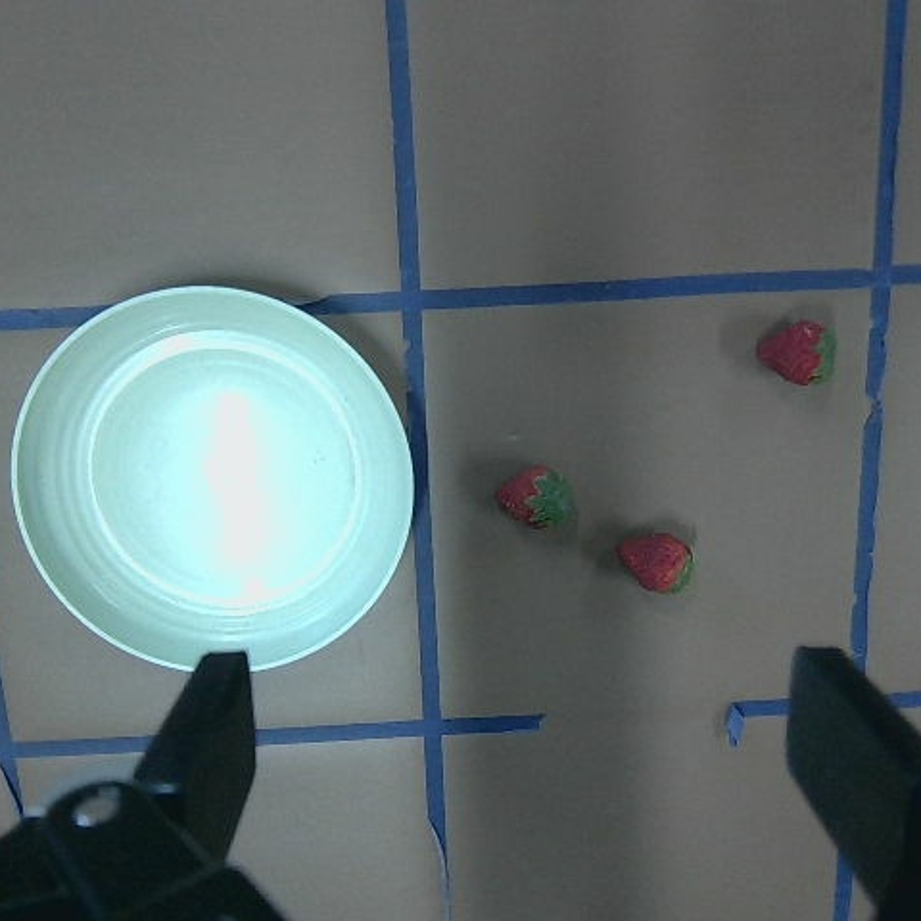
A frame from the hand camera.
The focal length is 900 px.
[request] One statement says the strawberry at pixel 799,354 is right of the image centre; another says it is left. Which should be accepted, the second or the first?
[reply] the first
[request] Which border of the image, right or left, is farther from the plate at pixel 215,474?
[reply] right
